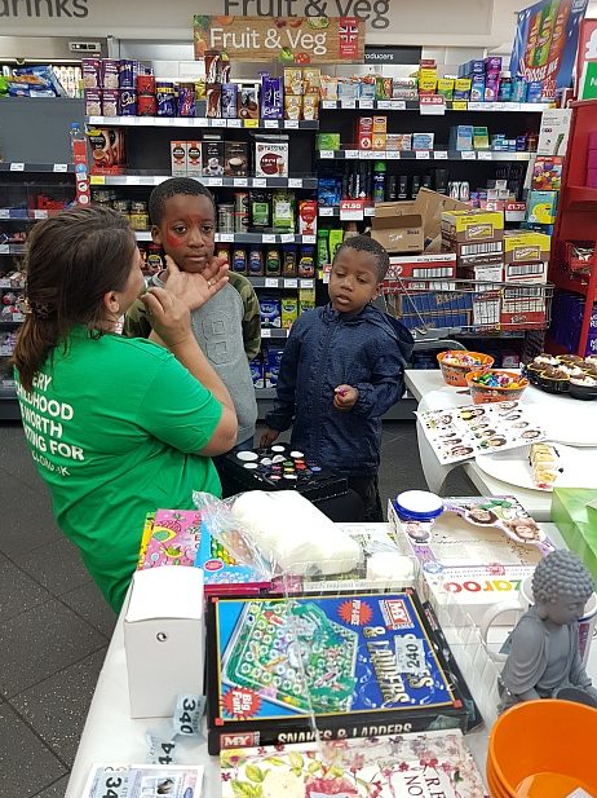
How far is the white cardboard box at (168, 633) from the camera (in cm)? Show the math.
Edges: (163, 567), (163, 718)
Real span: about 20.7 cm
Span in the image = 718 - 567 = 151 px
Focal length: about 630 px
Depth = focal length * real span / span in the image = 630 * 20.7 / 151 = 86.4 cm
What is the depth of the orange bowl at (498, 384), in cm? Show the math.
Edges: (468, 387), (528, 381)
Real span: about 20.0 cm
Span in the image = sqrt((528 - 468)^2 + (387 - 381)^2) = 60 px
Depth = focal length * real span / span in the image = 630 * 20.0 / 60 = 210.0 cm
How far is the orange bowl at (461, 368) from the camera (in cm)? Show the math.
Edges: (437, 361), (494, 361)
Real span: about 21.3 cm
Span in the image = 494 - 437 = 57 px
Depth = focal length * real span / span in the image = 630 * 21.3 / 57 = 235.4 cm
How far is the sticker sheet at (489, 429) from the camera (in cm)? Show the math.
Edges: (427, 440), (538, 423)
Real span: about 33.5 cm
Span in the image = sqrt((538 - 427)^2 + (440 - 423)^2) = 112 px
Depth = focal length * real span / span in the image = 630 * 33.5 / 112 = 188.4 cm
